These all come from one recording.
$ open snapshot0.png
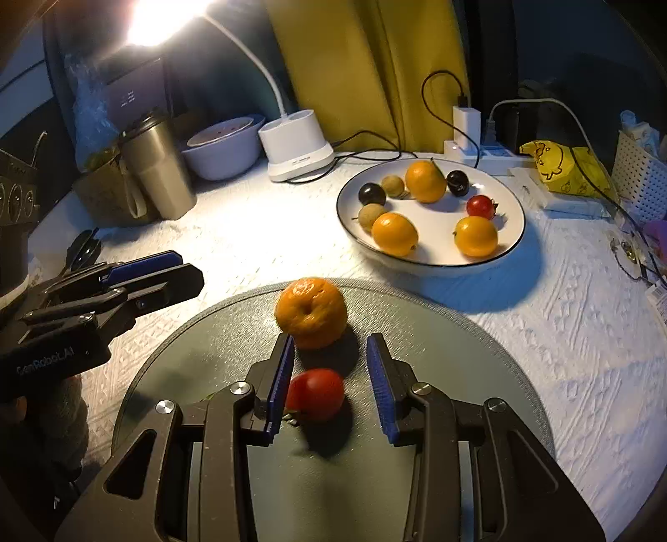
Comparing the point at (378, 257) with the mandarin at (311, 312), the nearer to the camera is the mandarin at (311, 312).
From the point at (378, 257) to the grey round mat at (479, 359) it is 10.0 centimetres.
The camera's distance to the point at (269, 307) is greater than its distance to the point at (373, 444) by 8.0 centimetres.
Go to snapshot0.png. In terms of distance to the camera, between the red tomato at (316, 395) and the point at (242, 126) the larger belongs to the point at (242, 126).
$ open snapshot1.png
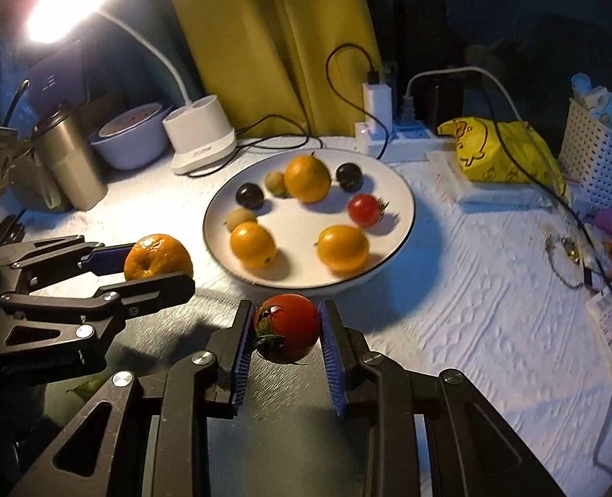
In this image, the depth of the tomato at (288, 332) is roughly 10.6 centimetres.
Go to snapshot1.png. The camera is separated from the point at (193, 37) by 26.5 centimetres.
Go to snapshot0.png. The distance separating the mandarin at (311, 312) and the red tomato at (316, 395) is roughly 4.6 centimetres.
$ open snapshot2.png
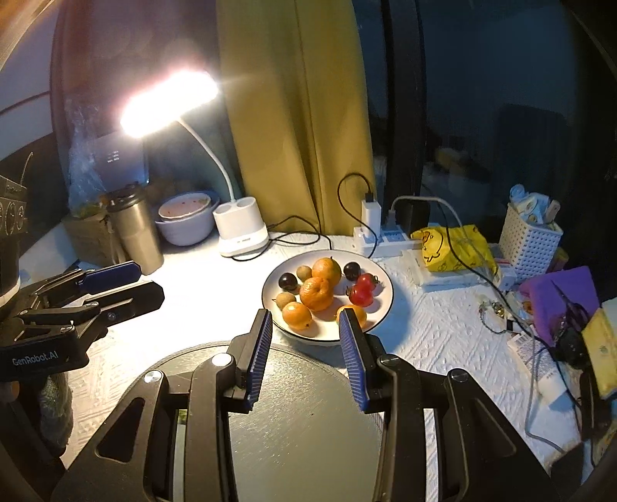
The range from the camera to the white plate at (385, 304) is 28.7 centimetres.
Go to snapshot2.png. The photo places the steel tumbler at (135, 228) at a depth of 33.8 centimetres.
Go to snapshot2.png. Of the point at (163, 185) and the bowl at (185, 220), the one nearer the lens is the bowl at (185, 220).
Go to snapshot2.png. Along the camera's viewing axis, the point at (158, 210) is 44.8 centimetres out.
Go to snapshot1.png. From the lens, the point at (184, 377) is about 6.6 centimetres away.
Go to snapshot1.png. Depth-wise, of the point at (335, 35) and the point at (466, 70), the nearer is the point at (466, 70).
